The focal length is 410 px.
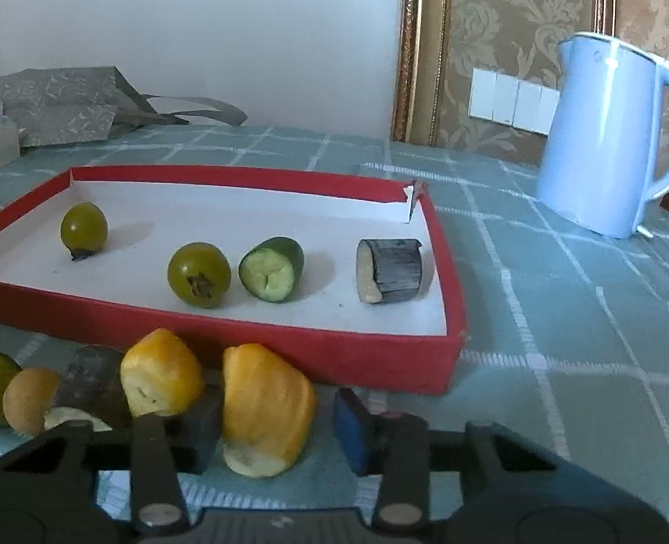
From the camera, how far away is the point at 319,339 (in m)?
0.160

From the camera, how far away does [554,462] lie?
67 millimetres

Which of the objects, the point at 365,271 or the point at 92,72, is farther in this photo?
the point at 92,72

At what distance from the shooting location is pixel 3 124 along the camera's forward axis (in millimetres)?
426

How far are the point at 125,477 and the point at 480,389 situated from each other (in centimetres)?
16.2

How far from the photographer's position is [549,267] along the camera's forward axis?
12.23 inches

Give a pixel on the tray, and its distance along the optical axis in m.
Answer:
[205,328], 0.160 m

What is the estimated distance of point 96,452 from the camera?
7.0cm

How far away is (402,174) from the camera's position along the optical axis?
464 mm

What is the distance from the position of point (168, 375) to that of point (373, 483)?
0.084 metres

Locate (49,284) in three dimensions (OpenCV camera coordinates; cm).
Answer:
(-17.8, 0.6, 21.4)

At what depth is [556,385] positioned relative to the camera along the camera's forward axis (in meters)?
0.192

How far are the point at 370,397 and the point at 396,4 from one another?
741 mm

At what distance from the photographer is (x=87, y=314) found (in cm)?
16.2

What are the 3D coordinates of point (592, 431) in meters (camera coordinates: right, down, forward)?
(0.132, 0.075, 0.165)

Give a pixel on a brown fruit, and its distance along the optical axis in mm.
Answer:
(30, 400), 120 mm

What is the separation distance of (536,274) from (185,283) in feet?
0.836

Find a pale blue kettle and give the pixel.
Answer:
(618, 135)

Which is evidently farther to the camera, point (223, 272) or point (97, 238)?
point (97, 238)

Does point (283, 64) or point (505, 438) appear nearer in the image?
point (505, 438)
